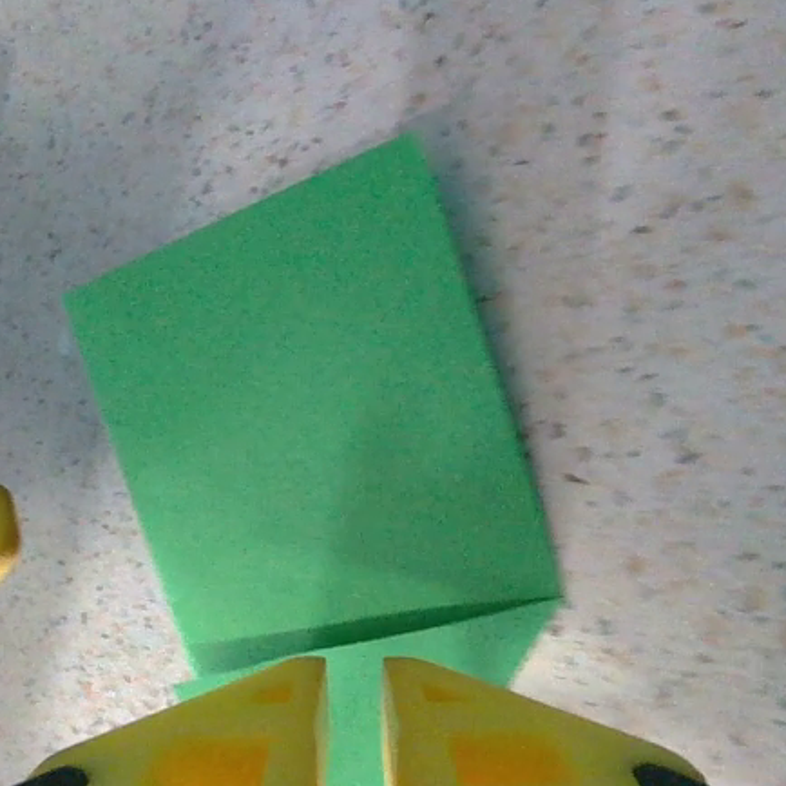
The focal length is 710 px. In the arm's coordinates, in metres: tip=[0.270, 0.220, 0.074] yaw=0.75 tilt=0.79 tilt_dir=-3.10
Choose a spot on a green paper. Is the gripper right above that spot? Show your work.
Green paper: pixel (297, 386)
Where the gripper would land: (542, 605)
Error right in the picture ≈ -0.049 m
Error up in the picture ≈ 0.046 m
Picture right, in the arm's axes = (cos(yaw), sin(yaw)) = (cos(0.75), sin(0.75)) = (0.732, 0.682)
Picture up, in the arm's axes = (-sin(yaw), cos(yaw)) = (-0.682, 0.732)
Move = error right * picture right + error up * picture up = -0.049 * (0.732, 0.682) + 0.046 * (-0.682, 0.732) = (-0.067, 0.000) m
Target = tip + move = (0.270, 0.220) + (-0.067, 0.000) = (0.203, 0.220) m
Distance to move = sqrt((-0.067)^2 + 0.000^2) = 0.067 m
Lined up (within 0.02 m)? 0.067 >= 0.02, so no
